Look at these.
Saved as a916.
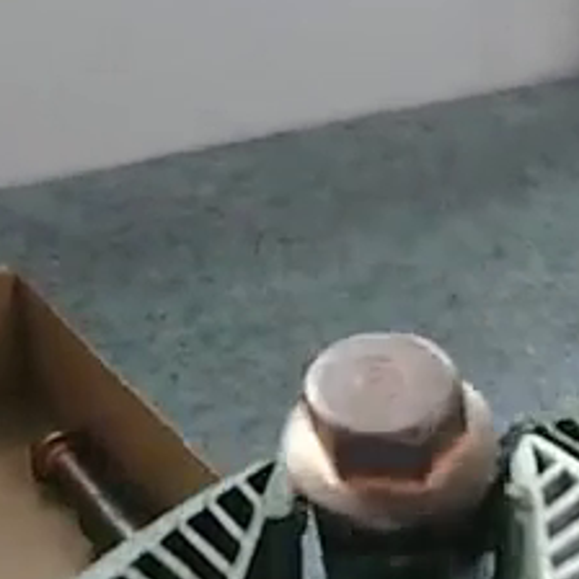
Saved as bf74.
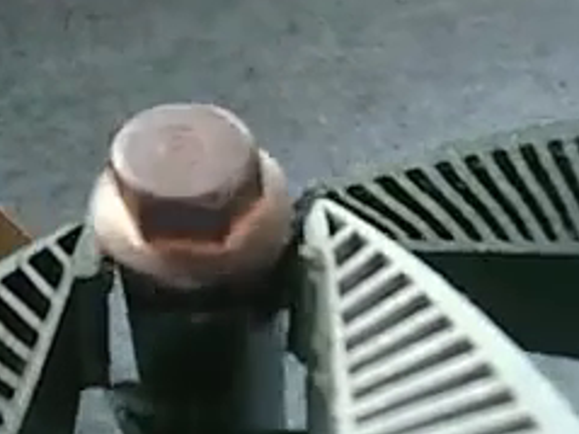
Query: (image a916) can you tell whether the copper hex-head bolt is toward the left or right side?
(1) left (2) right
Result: (2)
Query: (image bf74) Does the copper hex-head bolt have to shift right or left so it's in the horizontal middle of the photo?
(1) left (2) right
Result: (2)
